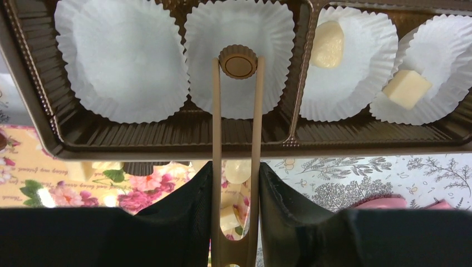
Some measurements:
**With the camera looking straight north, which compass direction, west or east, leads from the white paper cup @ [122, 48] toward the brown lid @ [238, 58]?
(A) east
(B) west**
A

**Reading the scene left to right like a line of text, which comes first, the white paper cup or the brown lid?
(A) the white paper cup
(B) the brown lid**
A

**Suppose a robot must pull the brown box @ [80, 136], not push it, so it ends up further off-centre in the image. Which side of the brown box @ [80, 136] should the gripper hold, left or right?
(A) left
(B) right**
A

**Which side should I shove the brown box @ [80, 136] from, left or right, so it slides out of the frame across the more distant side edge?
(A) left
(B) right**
A

